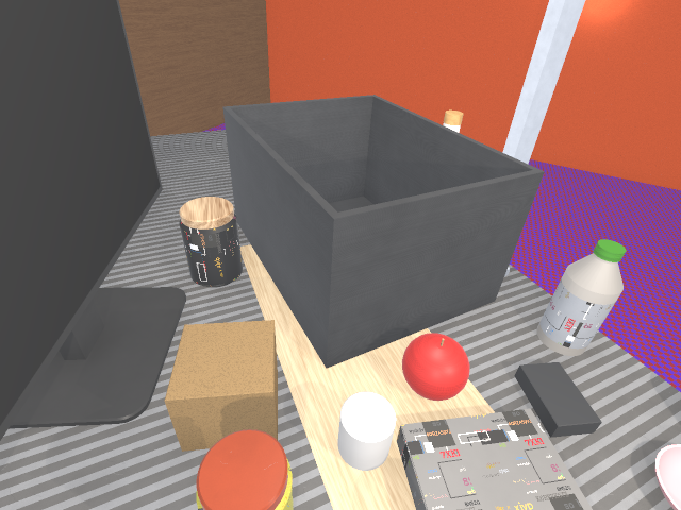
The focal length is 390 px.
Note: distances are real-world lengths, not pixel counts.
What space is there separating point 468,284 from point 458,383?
166 millimetres

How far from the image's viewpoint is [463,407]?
0.46 m

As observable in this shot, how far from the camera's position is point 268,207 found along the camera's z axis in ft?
1.81

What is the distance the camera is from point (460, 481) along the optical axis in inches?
14.19

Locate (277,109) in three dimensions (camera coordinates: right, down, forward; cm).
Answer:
(-11.1, -25.5, 68.5)

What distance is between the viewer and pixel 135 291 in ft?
1.90

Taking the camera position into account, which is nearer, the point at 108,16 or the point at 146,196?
the point at 108,16

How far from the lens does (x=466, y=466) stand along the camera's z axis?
1.220 ft

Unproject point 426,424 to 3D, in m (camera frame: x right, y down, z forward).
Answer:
(0.089, 0.177, 0.405)

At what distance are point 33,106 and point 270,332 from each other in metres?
0.32

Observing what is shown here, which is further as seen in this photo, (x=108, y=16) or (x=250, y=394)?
(x=108, y=16)

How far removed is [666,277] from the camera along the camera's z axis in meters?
2.06

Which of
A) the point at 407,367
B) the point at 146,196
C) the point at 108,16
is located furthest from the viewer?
the point at 146,196

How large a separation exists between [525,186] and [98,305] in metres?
0.60

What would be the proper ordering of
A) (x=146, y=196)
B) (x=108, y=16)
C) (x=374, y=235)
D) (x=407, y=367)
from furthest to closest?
(x=146, y=196)
(x=108, y=16)
(x=407, y=367)
(x=374, y=235)

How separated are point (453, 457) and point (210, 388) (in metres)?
0.24

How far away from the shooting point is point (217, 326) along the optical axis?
42.4 centimetres

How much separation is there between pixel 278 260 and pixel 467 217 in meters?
0.27

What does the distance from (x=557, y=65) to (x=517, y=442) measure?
2300mm

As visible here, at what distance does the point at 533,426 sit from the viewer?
41.0 centimetres

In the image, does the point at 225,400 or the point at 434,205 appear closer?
the point at 225,400

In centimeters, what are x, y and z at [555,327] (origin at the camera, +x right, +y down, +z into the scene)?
(29.1, 9.8, 52.6)

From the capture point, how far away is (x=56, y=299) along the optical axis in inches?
15.87
